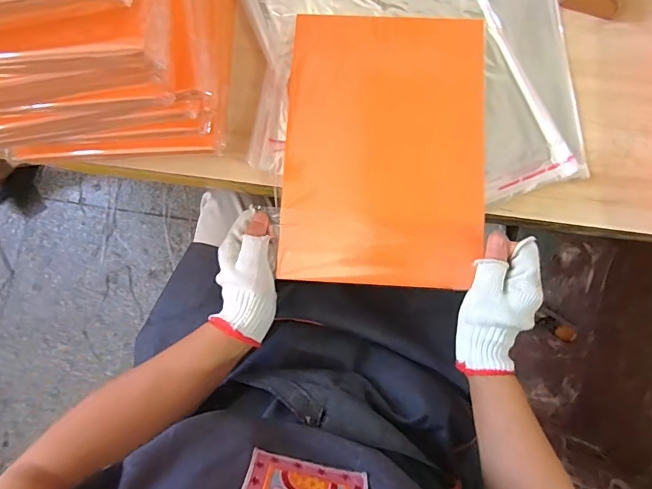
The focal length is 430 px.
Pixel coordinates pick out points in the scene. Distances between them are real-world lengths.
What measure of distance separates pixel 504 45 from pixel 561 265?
938mm

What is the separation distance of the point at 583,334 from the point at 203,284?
113.7 cm

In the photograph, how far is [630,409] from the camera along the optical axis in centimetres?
96.4

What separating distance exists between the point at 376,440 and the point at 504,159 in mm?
313

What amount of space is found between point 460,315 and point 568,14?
0.373 m

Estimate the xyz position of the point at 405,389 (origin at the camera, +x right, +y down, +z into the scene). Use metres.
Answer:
(0.085, 0.150, 0.465)

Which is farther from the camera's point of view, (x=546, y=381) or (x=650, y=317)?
(x=546, y=381)

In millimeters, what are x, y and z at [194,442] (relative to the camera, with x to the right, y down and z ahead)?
(-90, 135, 316)

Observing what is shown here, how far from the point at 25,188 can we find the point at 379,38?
1.196 metres

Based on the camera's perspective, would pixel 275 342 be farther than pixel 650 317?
No

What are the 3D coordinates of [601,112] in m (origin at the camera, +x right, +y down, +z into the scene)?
(0.310, -0.149, 0.454)

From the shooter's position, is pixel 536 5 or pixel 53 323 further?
pixel 53 323

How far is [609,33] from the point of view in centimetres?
46.0

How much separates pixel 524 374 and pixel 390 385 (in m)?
0.901

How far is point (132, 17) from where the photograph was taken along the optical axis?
260 millimetres

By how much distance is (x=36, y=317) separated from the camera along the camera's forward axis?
1.254 m

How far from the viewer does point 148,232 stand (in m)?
1.246

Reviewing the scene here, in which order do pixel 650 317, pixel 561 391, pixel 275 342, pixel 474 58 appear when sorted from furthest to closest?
1. pixel 561 391
2. pixel 650 317
3. pixel 275 342
4. pixel 474 58

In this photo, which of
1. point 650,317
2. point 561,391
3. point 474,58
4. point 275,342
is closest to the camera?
point 474,58

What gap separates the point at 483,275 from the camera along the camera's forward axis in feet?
1.316

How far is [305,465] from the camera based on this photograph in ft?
1.025

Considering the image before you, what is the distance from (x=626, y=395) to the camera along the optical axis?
3.228 feet

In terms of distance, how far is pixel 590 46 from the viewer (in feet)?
1.504
